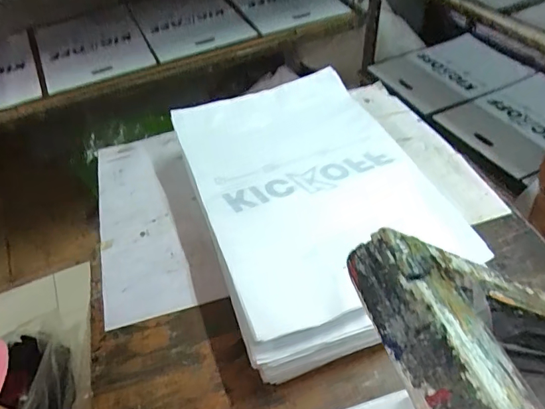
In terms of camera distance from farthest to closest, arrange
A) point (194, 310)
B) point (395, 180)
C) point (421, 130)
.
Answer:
1. point (421, 130)
2. point (395, 180)
3. point (194, 310)

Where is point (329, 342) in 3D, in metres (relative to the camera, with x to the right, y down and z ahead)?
(0.075, 0.184, 0.587)

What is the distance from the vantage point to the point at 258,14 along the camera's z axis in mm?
2071

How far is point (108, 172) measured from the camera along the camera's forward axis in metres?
0.917

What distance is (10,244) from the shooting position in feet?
5.626

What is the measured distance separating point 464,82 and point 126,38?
1.289 metres

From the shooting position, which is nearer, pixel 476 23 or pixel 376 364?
pixel 376 364

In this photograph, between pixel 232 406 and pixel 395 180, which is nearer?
pixel 232 406

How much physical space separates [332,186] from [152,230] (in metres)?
0.338

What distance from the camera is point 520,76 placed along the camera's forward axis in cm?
175.7

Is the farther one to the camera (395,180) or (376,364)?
(395,180)

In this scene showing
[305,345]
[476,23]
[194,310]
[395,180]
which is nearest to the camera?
[305,345]

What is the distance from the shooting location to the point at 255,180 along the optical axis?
756 millimetres

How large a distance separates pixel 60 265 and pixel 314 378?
1.521 m

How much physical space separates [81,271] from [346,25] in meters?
1.456

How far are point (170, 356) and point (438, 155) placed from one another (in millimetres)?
628

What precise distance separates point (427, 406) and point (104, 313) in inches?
24.08

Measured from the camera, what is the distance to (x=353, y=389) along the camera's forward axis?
605mm

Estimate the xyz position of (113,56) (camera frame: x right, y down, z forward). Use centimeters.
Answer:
(-57.1, -52.9, 154.1)

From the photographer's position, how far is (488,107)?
1560 mm

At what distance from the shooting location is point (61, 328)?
1520 millimetres

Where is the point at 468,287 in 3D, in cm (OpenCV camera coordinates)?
(10.4, 4.4, 23.9)

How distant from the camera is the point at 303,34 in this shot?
1.688 metres
